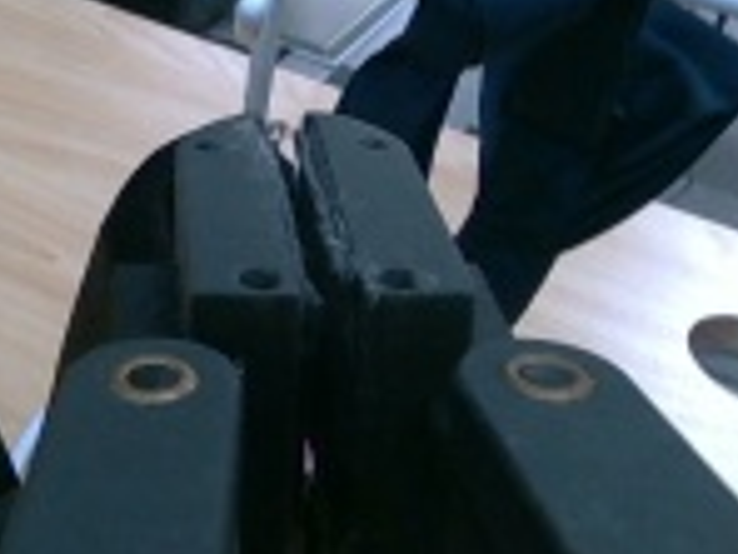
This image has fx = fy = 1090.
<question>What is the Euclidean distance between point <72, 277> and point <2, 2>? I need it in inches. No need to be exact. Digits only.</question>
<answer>9</answer>
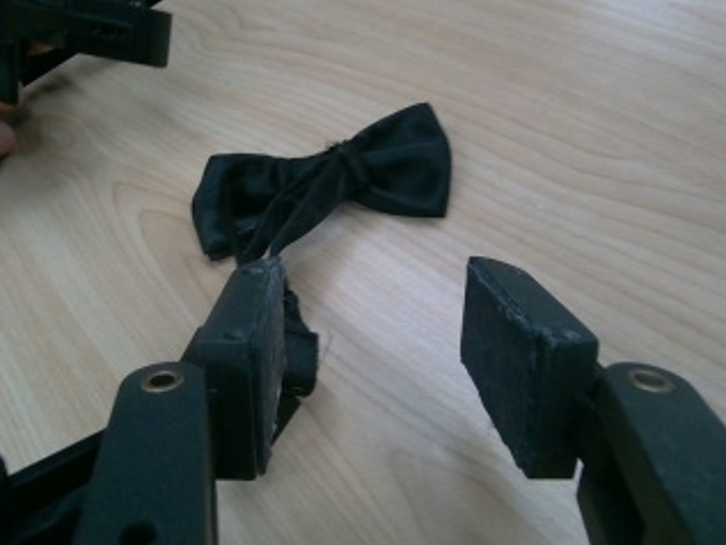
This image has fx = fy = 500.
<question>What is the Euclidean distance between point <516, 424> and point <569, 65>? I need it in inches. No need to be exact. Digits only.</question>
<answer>7</answer>
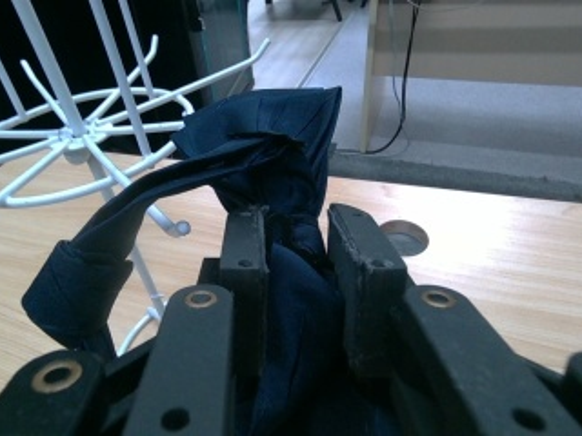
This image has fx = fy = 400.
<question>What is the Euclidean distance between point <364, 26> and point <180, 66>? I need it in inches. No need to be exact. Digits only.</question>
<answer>71</answer>
